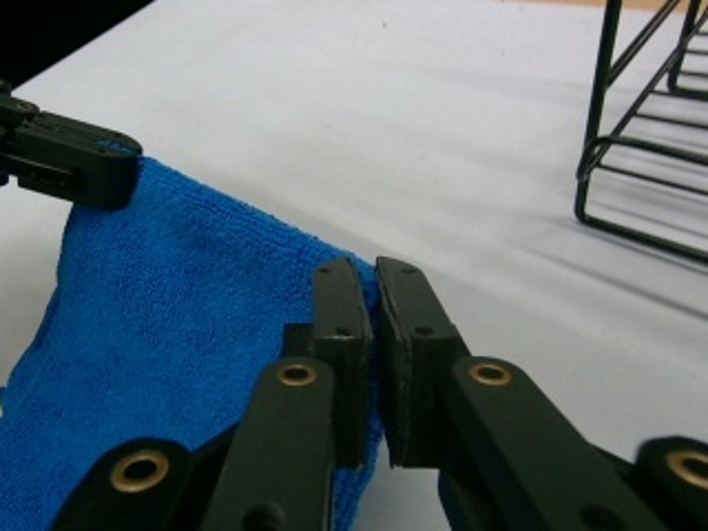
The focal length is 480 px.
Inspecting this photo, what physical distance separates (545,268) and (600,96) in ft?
0.230

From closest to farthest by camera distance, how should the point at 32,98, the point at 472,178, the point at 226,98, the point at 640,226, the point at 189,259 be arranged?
the point at 189,259 < the point at 640,226 < the point at 472,178 < the point at 226,98 < the point at 32,98

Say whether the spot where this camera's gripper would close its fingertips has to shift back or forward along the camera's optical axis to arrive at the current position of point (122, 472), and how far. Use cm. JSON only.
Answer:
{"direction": "back", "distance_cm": 6.2}

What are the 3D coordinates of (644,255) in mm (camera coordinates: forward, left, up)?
(203, -118, 4)

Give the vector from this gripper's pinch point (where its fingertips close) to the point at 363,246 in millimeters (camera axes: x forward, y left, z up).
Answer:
(125, -4, 16)

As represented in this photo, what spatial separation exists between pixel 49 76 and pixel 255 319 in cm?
50.2

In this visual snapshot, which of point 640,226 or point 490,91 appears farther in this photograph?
point 490,91

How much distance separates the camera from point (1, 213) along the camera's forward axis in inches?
12.93

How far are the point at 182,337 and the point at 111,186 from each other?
0.208ft

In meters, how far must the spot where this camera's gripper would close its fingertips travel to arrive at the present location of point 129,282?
0.104

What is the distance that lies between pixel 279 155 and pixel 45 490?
0.697ft

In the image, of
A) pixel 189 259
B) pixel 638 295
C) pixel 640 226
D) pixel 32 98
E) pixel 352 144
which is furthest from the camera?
pixel 32 98

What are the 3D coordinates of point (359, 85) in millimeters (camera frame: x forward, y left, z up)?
(335, -3, 126)

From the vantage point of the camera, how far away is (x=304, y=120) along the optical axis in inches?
12.62

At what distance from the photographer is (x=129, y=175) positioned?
0.569 ft

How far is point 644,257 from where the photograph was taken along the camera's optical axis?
0.203 meters

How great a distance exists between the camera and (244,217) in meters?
0.161

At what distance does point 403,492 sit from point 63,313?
147 millimetres

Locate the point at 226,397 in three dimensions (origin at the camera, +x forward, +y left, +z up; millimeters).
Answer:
(139, 38, -39)

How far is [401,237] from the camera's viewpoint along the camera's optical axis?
236 millimetres

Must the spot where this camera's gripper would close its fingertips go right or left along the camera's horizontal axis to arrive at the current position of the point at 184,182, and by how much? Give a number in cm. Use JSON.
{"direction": "left", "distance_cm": 6.2}

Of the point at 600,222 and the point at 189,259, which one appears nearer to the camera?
the point at 189,259

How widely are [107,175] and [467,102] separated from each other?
0.213 metres

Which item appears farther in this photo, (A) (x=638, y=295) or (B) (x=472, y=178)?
(B) (x=472, y=178)

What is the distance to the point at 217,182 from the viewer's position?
29.7 cm

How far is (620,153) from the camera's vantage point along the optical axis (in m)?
0.242

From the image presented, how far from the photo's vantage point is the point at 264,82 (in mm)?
367
